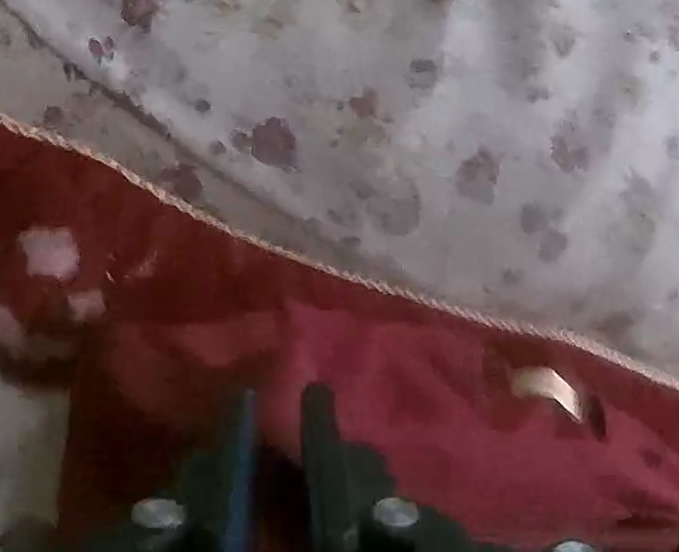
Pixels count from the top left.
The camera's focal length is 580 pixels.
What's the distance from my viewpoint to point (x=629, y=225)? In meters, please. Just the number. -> 0.329
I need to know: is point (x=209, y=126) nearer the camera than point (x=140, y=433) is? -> No
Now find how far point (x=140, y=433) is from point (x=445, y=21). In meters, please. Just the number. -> 0.235
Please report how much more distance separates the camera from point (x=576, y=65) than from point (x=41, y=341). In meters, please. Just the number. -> 0.086
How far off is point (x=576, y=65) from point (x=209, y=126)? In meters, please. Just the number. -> 0.202
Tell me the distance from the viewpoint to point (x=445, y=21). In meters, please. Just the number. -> 0.267
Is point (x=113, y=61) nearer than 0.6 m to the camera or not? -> Yes
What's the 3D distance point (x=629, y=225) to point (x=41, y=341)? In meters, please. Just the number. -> 0.329
